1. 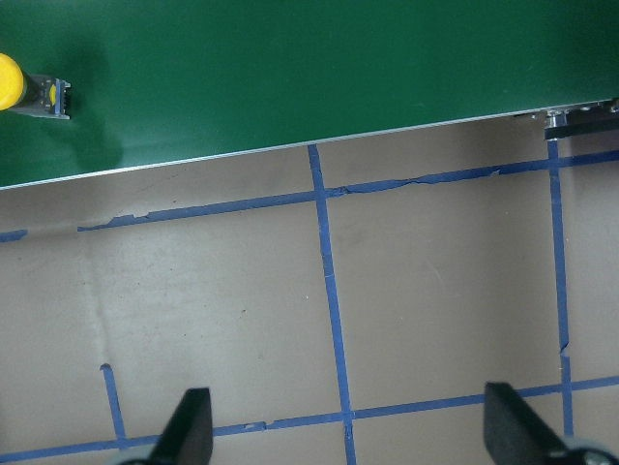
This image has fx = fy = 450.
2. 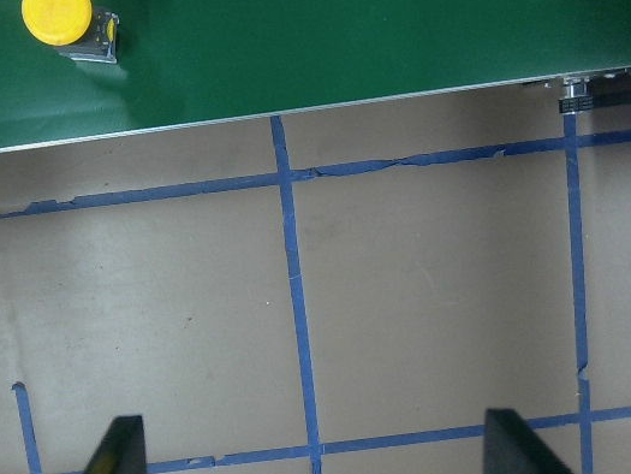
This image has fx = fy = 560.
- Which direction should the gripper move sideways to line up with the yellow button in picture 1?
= left
